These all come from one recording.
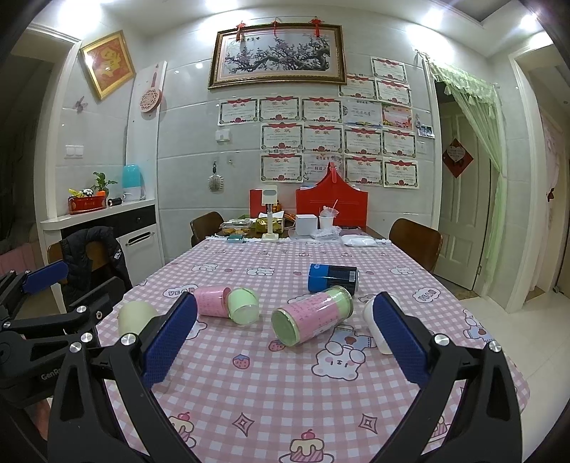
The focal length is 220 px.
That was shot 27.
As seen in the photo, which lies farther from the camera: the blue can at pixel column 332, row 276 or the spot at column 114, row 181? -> I think the spot at column 114, row 181.
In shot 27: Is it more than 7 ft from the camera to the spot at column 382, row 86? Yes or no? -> no
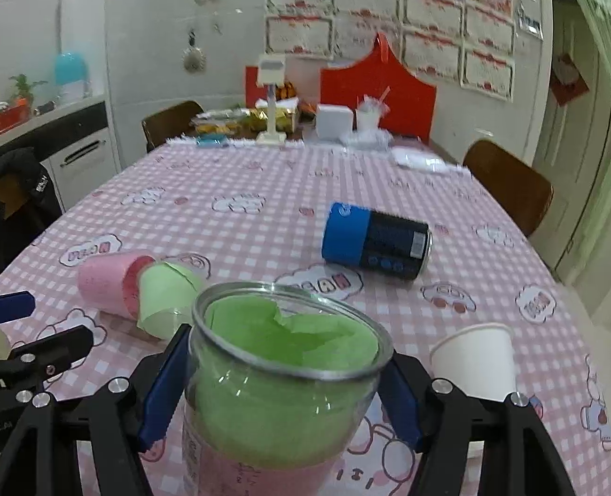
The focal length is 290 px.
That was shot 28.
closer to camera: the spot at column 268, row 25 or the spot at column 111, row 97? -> Going with the spot at column 268, row 25.
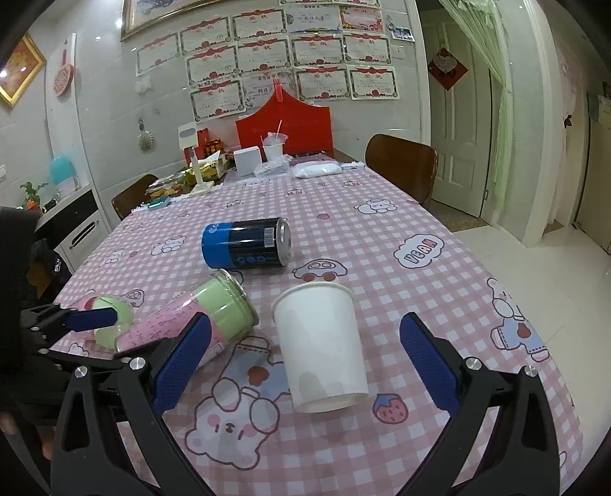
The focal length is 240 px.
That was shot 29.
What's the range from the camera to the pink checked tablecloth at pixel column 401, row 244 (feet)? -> That's 1 ft.
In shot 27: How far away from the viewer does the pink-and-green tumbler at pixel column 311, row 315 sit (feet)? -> Around 1 ft.
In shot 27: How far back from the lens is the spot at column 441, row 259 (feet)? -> 7 ft from the camera.
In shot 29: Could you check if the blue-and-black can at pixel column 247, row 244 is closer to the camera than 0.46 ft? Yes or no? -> no
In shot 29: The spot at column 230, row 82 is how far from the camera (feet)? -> Estimated at 3 ft.
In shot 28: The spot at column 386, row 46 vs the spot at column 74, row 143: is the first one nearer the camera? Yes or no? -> yes
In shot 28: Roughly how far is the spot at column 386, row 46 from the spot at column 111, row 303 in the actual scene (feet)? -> approx 3 ft
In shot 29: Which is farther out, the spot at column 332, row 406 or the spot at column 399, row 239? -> I think the spot at column 399, row 239.
